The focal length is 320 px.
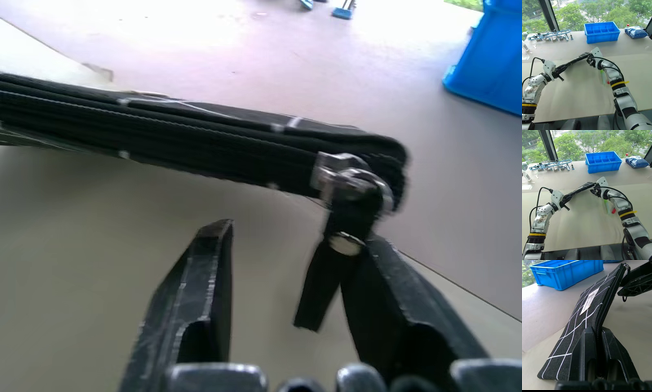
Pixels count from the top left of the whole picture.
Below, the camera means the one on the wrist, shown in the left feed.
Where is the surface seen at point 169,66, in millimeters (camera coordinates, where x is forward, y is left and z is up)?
(257, 71, 104)

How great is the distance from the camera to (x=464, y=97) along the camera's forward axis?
0.874 feet

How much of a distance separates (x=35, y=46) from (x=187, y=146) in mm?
270

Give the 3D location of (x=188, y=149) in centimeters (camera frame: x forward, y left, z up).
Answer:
(9.2, 2.0, 1.3)

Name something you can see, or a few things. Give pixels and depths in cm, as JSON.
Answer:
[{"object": "black zipper pull strap", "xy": [339, 244], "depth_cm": 7.9}]

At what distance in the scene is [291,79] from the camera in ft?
0.85

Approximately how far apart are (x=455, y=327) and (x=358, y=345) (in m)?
0.02

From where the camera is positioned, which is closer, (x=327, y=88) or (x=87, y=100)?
(x=87, y=100)

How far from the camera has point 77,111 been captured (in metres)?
0.10

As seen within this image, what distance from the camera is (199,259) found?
7.3 cm

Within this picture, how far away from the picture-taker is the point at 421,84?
0.28 m

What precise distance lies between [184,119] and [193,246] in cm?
3.7

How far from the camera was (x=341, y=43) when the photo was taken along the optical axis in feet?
1.03

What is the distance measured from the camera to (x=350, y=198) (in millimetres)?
75

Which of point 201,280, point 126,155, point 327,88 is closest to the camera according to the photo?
point 201,280

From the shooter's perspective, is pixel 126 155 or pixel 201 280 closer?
pixel 201 280

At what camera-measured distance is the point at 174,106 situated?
0.313ft
